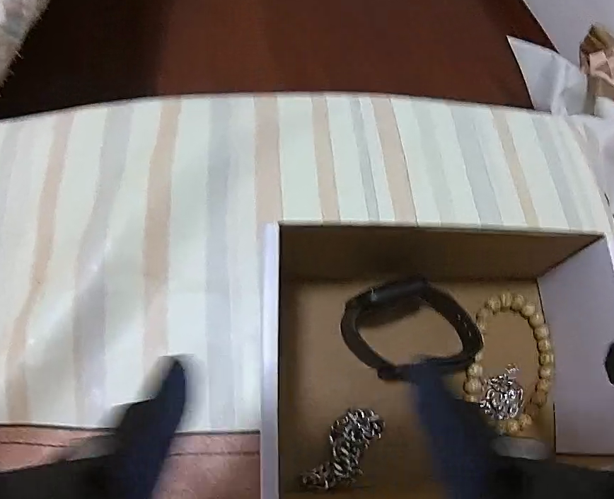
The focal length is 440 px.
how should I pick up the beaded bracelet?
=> Pinch it gently by a bead and lift slowly so the string doesn't snag or snap.
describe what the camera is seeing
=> An open cardboard box holding a black wristband, a beaded bracelet and silver chains sits on a striped cloth, with blurry dark gripper fingers in front.
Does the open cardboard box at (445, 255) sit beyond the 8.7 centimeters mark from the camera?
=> Yes.
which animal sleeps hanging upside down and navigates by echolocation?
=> A bat
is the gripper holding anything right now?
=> No, it looks empty
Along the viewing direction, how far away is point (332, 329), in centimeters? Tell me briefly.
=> In this image, the depth of point (332, 329) is roughly 23.1 centimeters.
